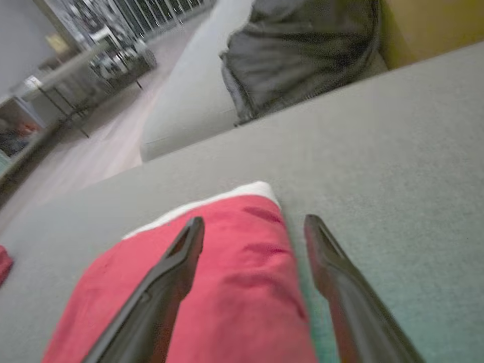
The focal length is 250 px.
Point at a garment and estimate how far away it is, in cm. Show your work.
Pixel: (302, 51)
Endpoints: (222, 71), (379, 15)
Size in the image = sqrt((379 - 222)^2 + (71 - 15)^2) = 167 px
True size ≈ 29.1 cm
Depth = focal length * true size / size in the image = 250 * 29.1 / 167 = 43.6 cm
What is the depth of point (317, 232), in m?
0.097
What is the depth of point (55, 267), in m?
0.288
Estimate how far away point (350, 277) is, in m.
0.076
